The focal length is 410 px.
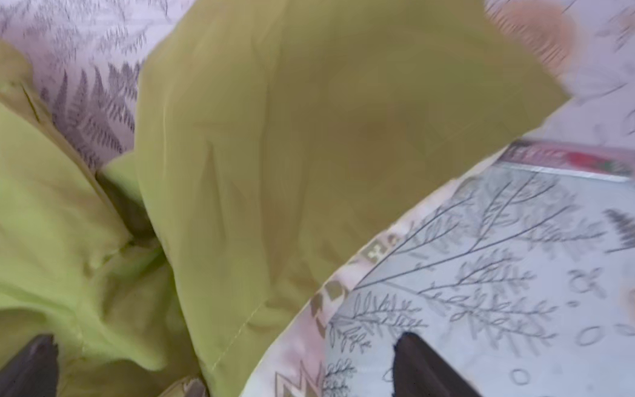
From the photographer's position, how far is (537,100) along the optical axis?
0.189m

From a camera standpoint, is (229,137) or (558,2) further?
(558,2)

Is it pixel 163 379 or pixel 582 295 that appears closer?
pixel 163 379

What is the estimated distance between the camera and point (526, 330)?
21.4 centimetres

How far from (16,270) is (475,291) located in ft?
0.737

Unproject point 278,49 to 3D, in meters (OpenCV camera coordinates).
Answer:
(-0.018, -0.063, 0.178)

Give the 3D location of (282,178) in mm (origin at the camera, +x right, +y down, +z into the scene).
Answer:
(-17, -9, 180)

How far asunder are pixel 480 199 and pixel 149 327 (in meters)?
0.170

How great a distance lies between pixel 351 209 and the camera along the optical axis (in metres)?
0.184

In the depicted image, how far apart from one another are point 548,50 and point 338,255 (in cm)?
14.9

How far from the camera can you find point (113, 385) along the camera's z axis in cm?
19.0

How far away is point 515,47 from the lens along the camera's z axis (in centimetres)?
18.9

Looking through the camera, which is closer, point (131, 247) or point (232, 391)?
point (232, 391)

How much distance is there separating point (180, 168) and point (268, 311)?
6.8 centimetres

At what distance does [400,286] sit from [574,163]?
95 mm

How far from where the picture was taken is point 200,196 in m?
0.176

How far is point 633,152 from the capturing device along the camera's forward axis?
217 millimetres

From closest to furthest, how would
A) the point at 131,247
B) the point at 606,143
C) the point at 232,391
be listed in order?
1. the point at 232,391
2. the point at 131,247
3. the point at 606,143

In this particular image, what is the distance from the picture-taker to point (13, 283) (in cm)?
19.1

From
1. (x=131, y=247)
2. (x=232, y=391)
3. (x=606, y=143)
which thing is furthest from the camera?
(x=606, y=143)

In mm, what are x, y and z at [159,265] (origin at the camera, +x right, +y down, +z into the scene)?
(-84, 33, 209)

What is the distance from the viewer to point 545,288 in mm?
215

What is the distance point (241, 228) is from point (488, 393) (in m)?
0.126
